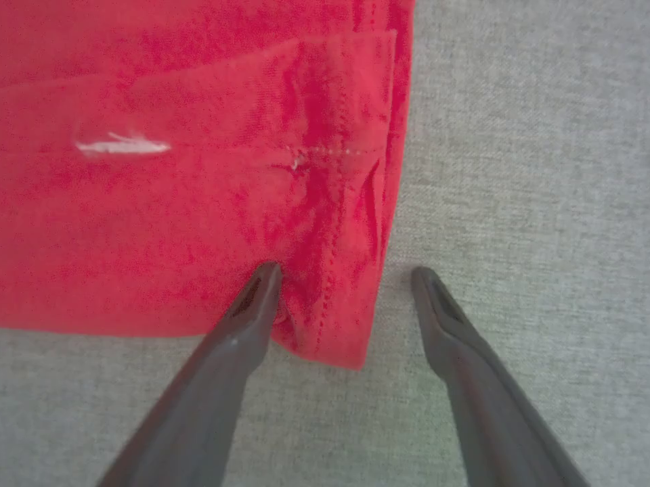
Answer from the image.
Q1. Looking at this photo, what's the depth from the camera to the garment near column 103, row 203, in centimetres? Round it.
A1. The distance between the lens and the garment near column 103, row 203 is 10 cm.

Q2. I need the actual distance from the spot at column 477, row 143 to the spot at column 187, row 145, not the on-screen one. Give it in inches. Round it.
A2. The distance separating the spot at column 477, row 143 and the spot at column 187, row 145 is roughly 3 in.

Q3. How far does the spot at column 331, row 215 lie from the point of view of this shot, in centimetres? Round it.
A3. The spot at column 331, row 215 lies at roughly 10 cm from the camera.

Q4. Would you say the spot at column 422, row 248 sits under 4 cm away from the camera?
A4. Nope.

